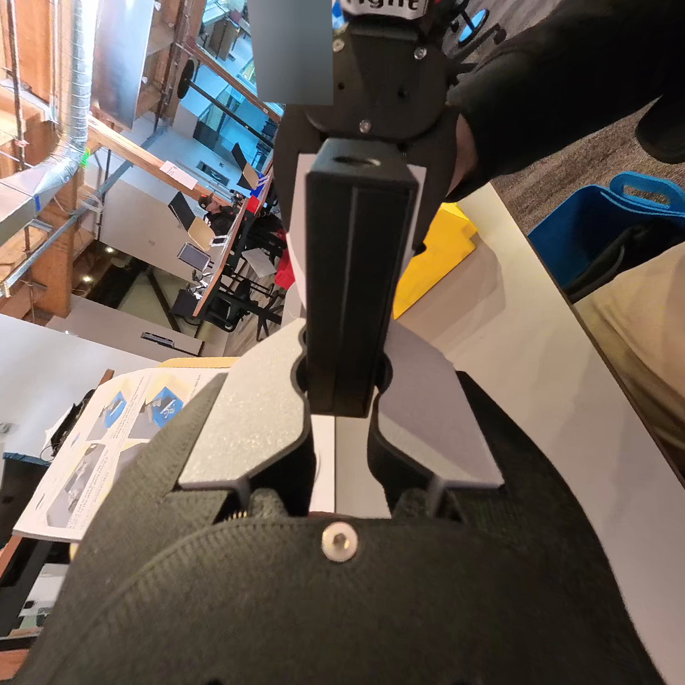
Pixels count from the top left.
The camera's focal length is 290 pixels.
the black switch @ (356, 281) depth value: 0.08 metres
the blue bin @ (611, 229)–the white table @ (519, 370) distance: 0.76 metres
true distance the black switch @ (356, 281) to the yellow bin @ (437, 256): 0.41 metres
